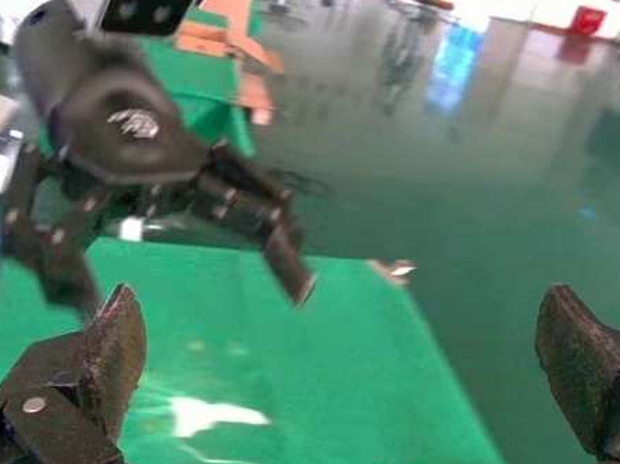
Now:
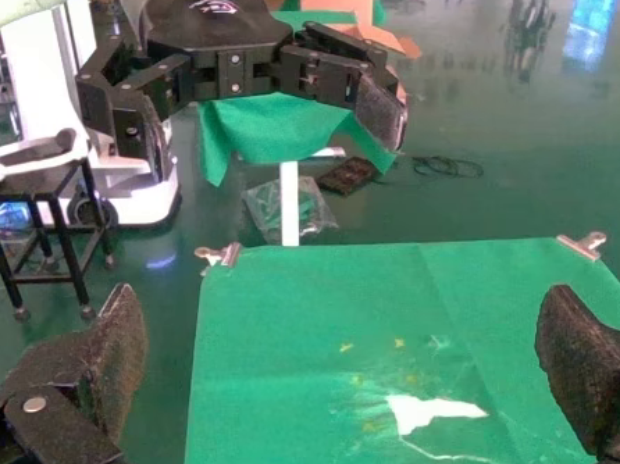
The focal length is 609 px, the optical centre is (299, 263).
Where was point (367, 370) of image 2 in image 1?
[157, 370]
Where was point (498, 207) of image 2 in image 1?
[342, 229]
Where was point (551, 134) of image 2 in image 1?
[400, 167]
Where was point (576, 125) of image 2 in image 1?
[423, 163]
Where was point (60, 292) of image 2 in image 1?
out of view
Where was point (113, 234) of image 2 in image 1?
out of view
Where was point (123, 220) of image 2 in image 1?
out of view
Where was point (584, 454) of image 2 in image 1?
out of view
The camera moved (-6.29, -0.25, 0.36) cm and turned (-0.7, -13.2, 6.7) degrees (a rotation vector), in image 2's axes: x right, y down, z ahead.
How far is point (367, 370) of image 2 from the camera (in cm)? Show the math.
Match in image 1: (157, 370)
Lens distortion: small
Corrected for the turn = (157, 370) rotated by (0.7, 13.2, -6.7) degrees = (312, 367)
Disparity in x = 312 - 367 = -55 px
Pixels from centre = 312 - 299 = 13 px
Depth = (focal length * move right - pixels from centre * move ahead) / disparity = (609 * (-6.29) - 13 * 0.36) / (-55) = (-3830.61 - 4.68) / (-55) = -3835.29 / (-55) = 69.7 cm
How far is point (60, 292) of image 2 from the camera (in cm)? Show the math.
Match in image 1: out of view, so can't triangulate
Estimated depth ≈ 182.2 cm
